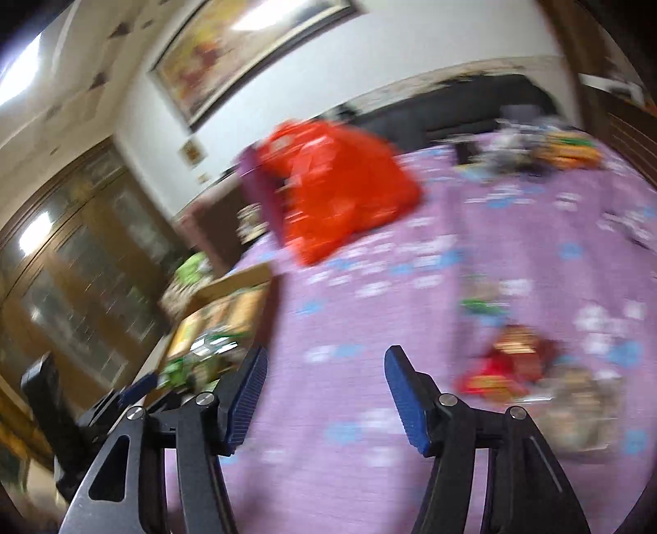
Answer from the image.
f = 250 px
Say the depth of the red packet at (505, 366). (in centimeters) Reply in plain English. About 14.5 centimeters.
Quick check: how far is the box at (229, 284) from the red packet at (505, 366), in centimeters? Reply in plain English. It's about 45.7 centimeters.
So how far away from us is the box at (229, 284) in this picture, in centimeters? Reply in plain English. 46.7 centimeters, roughly.
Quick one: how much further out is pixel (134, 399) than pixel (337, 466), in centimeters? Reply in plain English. by 2.8 centimeters
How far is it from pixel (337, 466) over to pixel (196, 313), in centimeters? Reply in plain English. Roughly 33.1 centimeters.
